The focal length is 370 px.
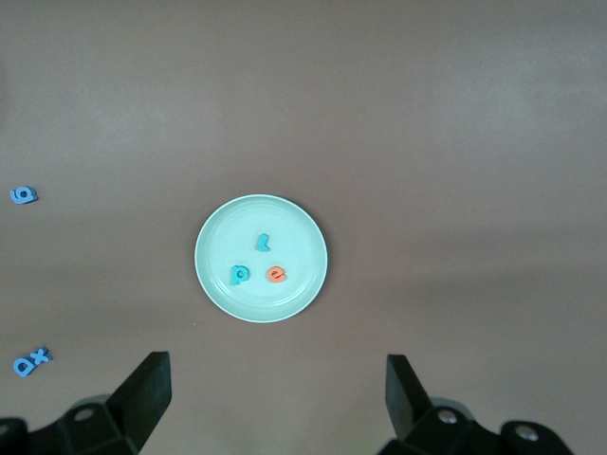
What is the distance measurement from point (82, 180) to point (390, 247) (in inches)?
19.06

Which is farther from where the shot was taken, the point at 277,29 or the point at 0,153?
the point at 0,153

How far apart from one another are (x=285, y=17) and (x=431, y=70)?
0.218m

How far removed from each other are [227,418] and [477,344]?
1.440 feet

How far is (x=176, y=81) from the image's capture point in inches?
20.79

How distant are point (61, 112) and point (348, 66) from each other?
0.428 metres

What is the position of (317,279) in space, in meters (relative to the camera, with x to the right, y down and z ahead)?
(0.017, 0.077, 0.563)

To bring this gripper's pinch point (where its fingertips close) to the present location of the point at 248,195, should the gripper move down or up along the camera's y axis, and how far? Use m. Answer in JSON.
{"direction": "up", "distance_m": 0.110}

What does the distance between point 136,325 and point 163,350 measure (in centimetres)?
6.1

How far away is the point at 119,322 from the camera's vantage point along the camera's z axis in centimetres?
59.9

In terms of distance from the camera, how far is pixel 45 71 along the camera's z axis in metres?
0.529

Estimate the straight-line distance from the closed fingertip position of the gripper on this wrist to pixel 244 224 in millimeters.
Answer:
409

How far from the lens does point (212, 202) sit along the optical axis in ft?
1.838

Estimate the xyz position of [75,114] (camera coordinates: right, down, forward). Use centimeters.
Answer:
(-34.2, -17.0, 53.9)

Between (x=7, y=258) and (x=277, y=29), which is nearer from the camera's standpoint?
(x=277, y=29)

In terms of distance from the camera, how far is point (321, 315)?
59.0cm

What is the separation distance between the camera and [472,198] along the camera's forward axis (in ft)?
1.813

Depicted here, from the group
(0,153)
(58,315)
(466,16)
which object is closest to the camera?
(466,16)

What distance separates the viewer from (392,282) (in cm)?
57.8

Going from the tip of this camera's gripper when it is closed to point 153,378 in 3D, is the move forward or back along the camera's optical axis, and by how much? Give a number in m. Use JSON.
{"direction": "back", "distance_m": 0.031}

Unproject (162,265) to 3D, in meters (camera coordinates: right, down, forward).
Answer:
(-0.227, 0.059, 0.580)

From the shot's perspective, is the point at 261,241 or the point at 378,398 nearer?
the point at 261,241

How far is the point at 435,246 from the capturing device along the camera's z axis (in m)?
0.567

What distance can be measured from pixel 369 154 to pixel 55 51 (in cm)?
47.8

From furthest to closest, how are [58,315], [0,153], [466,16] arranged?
[58,315] → [0,153] → [466,16]

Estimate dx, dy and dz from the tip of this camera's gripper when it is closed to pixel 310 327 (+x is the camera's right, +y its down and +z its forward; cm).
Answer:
(1.8, 10.0, 43.1)

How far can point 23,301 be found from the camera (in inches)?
23.42
